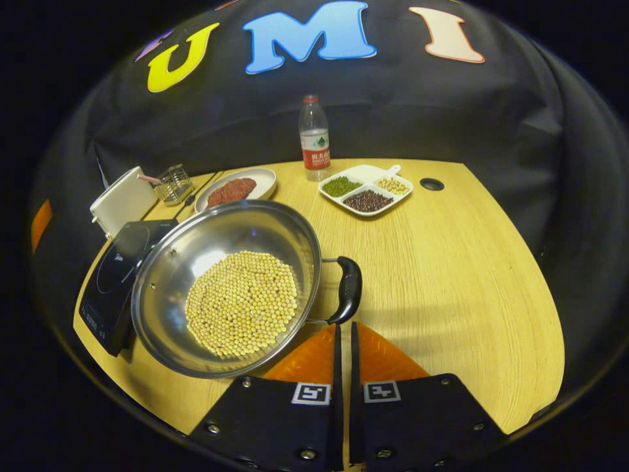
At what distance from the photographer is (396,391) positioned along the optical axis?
56 millimetres

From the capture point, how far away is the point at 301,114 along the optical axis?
0.37 metres

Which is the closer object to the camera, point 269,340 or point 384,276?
point 269,340

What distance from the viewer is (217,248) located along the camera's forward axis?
31.3 cm

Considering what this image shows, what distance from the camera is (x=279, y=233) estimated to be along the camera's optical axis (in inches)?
11.10

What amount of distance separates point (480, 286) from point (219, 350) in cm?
34.5

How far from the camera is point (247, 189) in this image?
475mm

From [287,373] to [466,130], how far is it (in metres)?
0.64

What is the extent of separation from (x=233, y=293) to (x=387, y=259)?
0.22 metres

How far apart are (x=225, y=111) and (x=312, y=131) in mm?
341

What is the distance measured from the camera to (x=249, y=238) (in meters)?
0.31

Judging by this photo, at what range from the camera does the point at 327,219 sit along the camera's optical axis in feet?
1.20

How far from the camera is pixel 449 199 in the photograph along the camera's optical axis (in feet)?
1.14

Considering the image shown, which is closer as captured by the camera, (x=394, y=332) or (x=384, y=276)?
(x=394, y=332)

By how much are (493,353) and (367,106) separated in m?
0.61

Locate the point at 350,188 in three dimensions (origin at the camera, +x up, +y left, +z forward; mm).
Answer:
(108, -71, 403)

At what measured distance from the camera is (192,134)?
0.55m

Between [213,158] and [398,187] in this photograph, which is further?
[213,158]

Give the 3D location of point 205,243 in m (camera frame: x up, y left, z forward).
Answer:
(-0.013, 0.178, 0.309)

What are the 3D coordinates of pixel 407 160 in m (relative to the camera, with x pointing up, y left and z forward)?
(0.234, -0.246, 0.495)

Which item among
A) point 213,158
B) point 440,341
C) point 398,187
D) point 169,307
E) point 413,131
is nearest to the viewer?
point 440,341

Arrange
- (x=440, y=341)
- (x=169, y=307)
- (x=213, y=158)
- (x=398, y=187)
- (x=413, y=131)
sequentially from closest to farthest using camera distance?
(x=440, y=341) < (x=169, y=307) < (x=398, y=187) < (x=413, y=131) < (x=213, y=158)

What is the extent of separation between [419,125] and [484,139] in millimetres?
196
